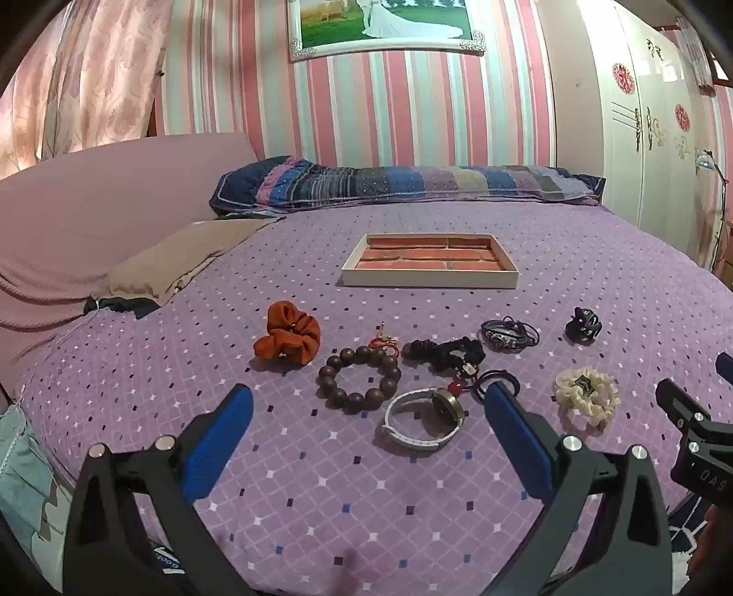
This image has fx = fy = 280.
Distance, the surface at [248, 124] to the surface at [447, 198]? In cm, please. Answer in JSON.
Answer: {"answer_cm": 159.2}
What's the z-distance of the surface at [248, 124] from the camera? In cm, please. Answer in JSON.
Answer: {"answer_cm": 168.9}
How far away from the viewer does the surface at [377, 472] sit? In cm, please. Answer in JSON.
Answer: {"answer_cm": 22.4}
Let me know the depth of the surface at [193, 224]. In cm, please. Answer in JSON.
Answer: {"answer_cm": 103.0}
What's the range from the camera to the surface at [447, 198]? In cm, please. Answer in JSON.
Answer: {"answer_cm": 124.3}
What's the camera's distance to the surface at [458, 246]? In cm, please. Answer in JSON.
Answer: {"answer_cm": 69.1}
